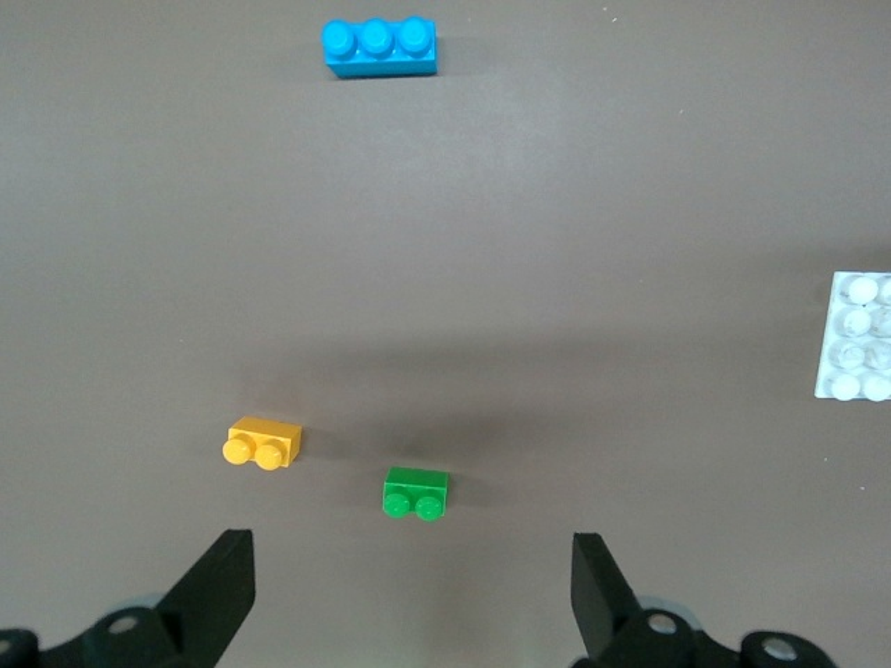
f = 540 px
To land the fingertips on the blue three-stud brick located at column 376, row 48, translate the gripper 0.051m left, 0.278m up and 0.304m forward.
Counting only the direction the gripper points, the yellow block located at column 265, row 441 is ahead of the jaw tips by 0.355m.
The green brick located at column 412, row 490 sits 0.382m from the gripper's fingertips.
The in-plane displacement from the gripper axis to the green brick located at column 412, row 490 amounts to 0.027m left and 0.119m down.
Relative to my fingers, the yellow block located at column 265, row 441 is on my left.
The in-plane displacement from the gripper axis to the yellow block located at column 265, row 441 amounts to 0.170m left and 0.068m down.
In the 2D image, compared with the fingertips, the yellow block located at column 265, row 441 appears higher.
